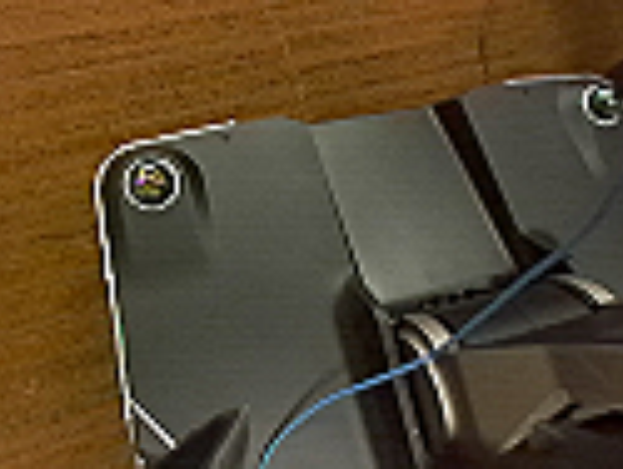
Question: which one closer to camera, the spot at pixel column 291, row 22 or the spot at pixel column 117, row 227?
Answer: spot at pixel column 117, row 227

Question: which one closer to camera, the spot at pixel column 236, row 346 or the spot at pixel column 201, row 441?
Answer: spot at pixel column 201, row 441

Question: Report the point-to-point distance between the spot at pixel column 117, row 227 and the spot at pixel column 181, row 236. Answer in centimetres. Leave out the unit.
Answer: 6.1

